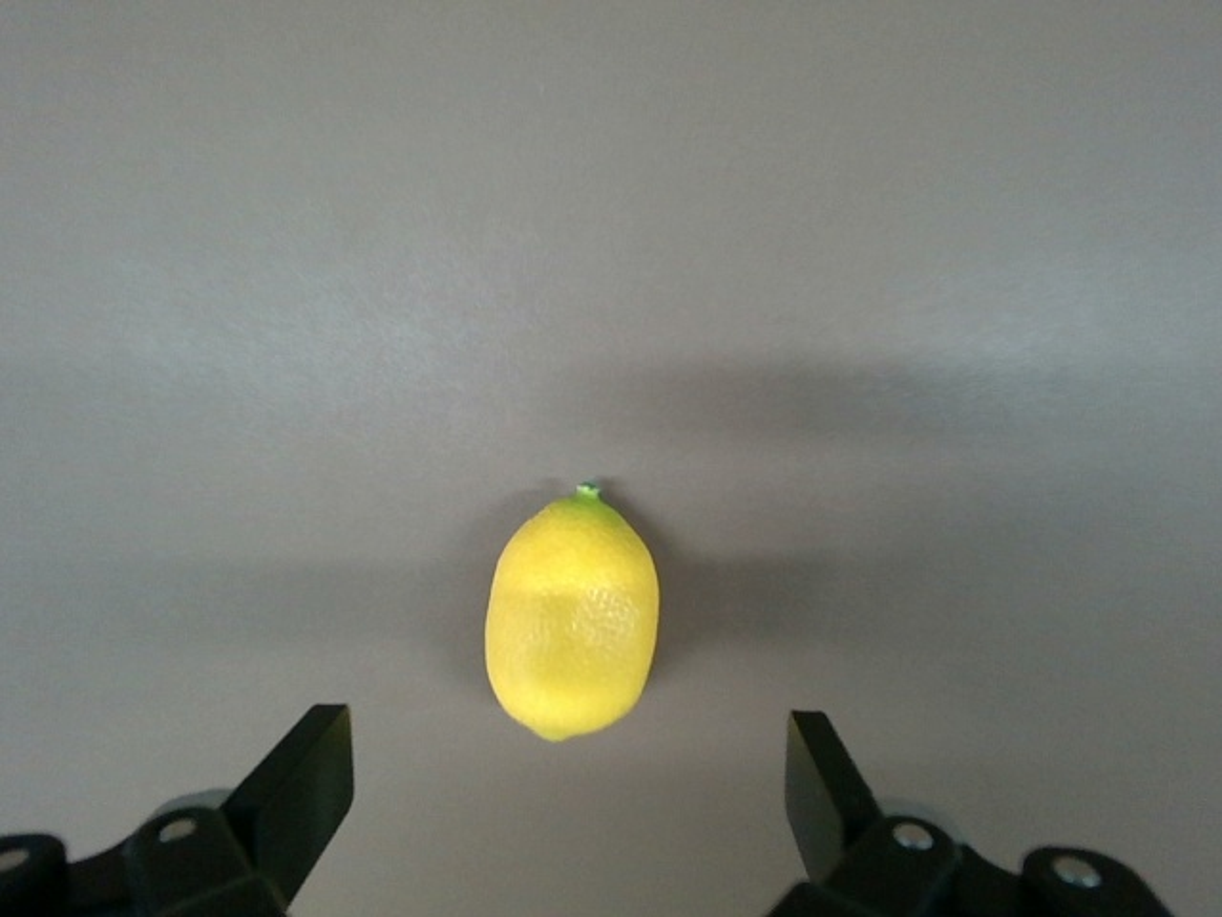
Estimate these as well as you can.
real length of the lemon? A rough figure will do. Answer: 8 cm
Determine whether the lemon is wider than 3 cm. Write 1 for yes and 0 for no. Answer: 1
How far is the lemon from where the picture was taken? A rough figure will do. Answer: 25 cm
